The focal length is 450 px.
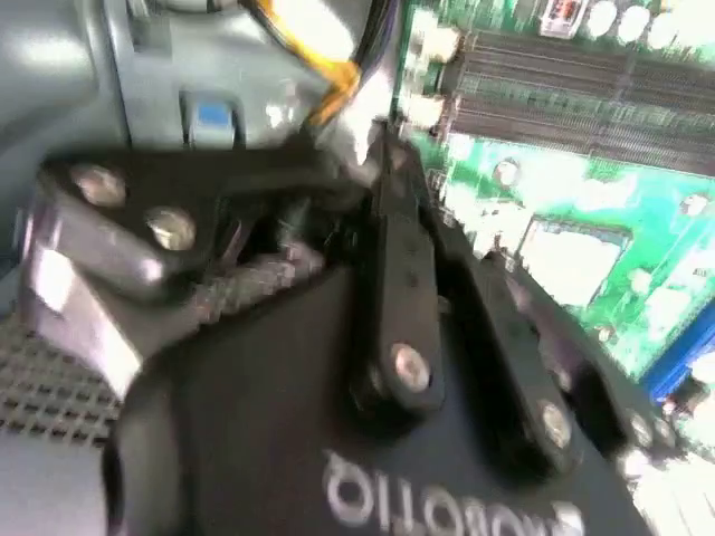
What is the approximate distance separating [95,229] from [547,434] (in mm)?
81

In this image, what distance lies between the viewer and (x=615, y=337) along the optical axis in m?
0.22

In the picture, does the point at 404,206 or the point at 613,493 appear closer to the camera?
the point at 613,493

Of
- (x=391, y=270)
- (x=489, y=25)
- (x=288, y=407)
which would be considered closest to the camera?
(x=288, y=407)

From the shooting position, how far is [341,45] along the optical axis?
16.0 cm

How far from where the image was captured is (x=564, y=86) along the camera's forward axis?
0.480 ft

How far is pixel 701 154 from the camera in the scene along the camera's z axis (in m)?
0.16

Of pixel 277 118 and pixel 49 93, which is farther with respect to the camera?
pixel 277 118

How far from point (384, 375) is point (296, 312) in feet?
0.07

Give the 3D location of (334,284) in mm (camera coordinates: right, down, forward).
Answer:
(-4, 4, 88)

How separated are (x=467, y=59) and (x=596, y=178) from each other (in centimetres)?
7.1

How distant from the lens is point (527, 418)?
7.3cm

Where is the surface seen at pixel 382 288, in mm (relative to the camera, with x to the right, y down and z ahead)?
(5, 4, 82)

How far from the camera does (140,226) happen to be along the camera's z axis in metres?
0.07

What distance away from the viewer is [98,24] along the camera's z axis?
0.16 meters

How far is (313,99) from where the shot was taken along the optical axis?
17.2 centimetres

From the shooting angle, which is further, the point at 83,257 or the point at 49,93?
the point at 49,93

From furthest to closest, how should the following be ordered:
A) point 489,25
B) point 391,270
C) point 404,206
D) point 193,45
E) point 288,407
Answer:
point 193,45 > point 489,25 > point 404,206 > point 391,270 > point 288,407

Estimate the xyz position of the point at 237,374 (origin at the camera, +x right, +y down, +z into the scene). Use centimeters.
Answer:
(-1.7, 1.6, 6.3)

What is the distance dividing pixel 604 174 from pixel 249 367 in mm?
160

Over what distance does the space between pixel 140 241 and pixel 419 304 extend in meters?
0.05

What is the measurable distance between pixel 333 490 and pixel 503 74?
14.0cm

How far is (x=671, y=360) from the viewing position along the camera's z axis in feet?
0.72
